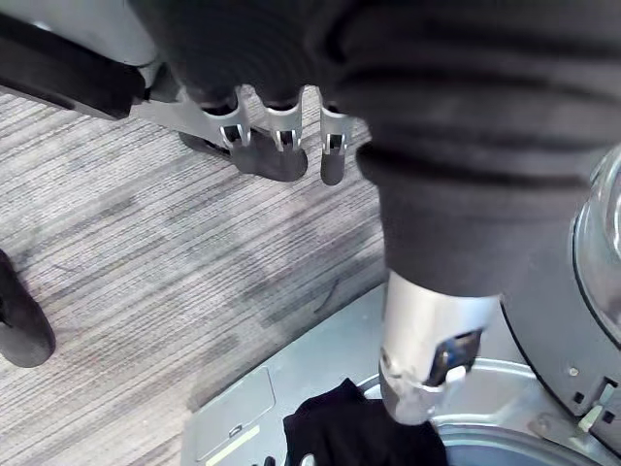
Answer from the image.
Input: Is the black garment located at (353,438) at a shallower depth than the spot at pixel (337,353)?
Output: Yes
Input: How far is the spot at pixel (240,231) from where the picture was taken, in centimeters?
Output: 45.6
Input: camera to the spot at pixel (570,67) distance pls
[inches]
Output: 1.3
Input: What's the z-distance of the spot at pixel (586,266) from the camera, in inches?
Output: 10.2
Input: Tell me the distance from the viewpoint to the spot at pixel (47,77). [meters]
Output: 0.118
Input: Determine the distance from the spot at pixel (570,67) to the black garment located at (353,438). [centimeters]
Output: 35.8
